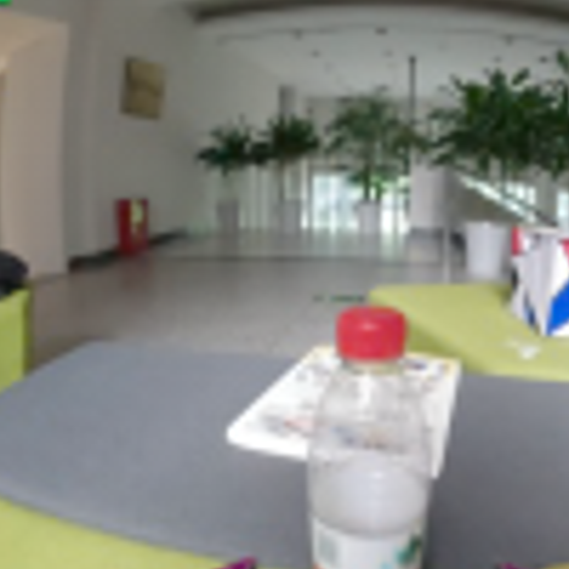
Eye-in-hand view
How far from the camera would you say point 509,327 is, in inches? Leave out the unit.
38.4
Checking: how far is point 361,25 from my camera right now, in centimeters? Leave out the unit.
581.6
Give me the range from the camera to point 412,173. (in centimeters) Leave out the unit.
494.7
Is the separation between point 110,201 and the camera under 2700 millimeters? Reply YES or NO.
NO
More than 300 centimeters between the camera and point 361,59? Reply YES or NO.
YES
